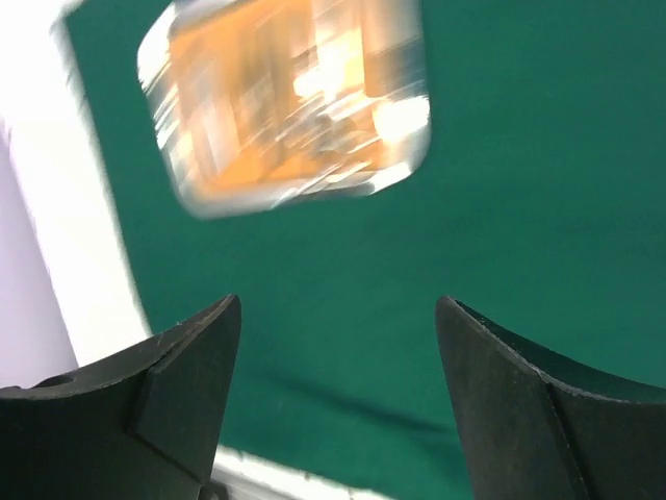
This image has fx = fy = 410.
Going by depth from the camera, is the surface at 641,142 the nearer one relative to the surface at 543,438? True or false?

false

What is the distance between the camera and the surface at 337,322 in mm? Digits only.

409

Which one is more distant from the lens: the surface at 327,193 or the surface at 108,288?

surface at 108,288

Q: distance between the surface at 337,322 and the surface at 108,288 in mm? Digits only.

390

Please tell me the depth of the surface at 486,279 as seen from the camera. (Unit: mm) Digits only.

325

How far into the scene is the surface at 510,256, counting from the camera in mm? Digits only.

311

